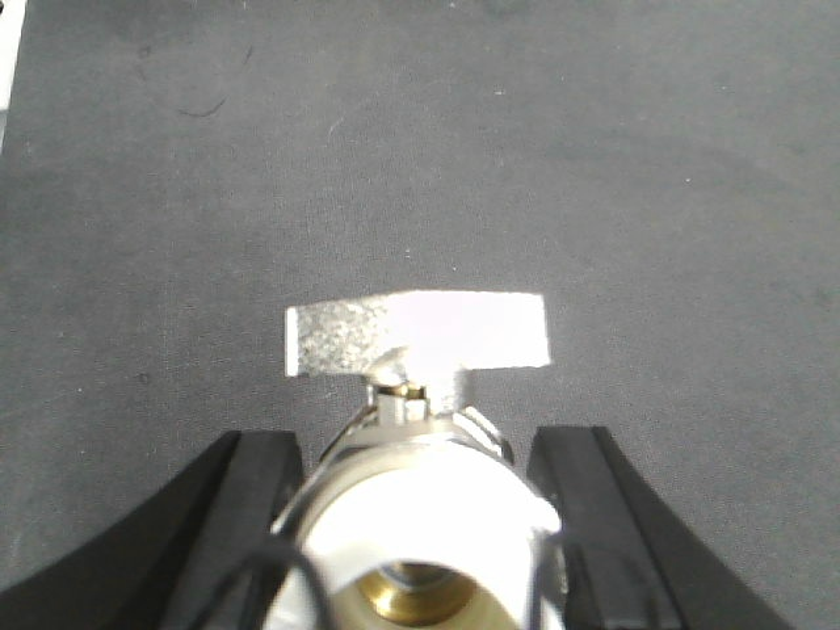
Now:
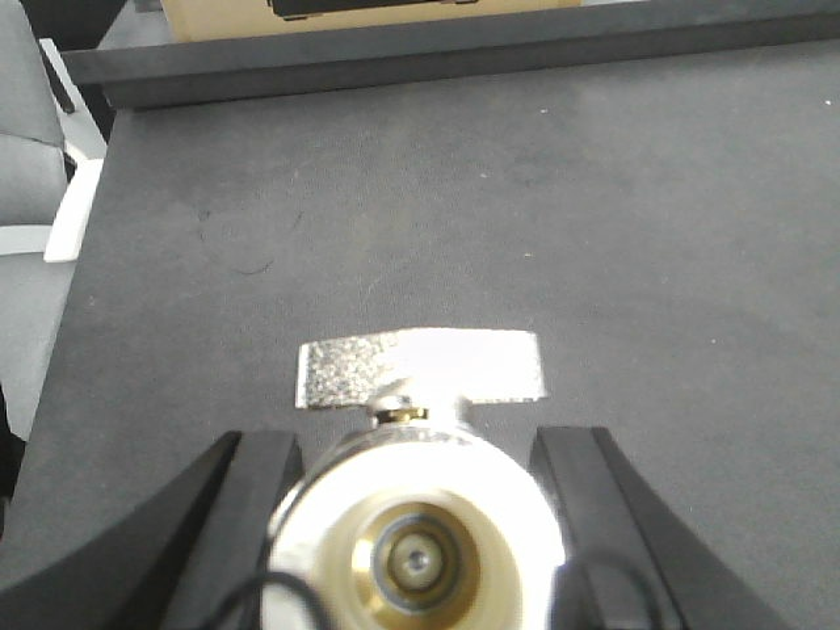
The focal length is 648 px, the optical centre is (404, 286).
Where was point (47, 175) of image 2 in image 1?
out of view
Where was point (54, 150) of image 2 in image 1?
out of view
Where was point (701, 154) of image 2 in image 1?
out of view
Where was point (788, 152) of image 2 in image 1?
out of view
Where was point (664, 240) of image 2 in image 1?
[644, 75]
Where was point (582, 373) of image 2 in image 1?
[552, 215]
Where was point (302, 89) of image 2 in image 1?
out of view
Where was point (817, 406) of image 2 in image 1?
[785, 242]
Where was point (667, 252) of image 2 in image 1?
[646, 88]
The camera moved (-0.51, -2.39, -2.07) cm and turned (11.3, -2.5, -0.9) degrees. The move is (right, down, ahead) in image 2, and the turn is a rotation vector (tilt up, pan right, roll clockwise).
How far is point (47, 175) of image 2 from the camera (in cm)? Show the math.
In image 1: out of view, so can't triangulate
Depth by eye ≈ 95.9 cm
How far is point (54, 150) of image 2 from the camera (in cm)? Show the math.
In image 1: out of view, so can't triangulate
Depth by eye ≈ 95.2 cm
